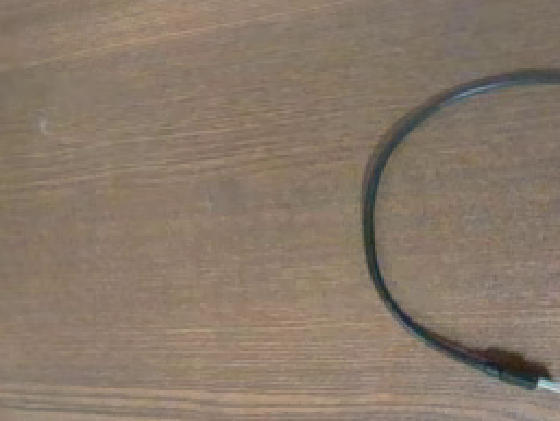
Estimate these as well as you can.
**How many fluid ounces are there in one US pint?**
16 fluid ounces

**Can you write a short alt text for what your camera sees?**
A black cable with a metal-tipped end curves across a brown wood-grain surface.

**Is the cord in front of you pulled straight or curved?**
It is curved, bending round in a wide arc.

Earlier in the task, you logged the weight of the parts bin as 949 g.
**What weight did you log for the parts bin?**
949 g

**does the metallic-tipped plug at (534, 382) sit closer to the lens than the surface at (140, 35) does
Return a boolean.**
true

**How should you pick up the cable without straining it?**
Grip it gently, without kinking it.

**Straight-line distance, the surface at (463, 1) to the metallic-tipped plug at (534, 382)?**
23.2 cm

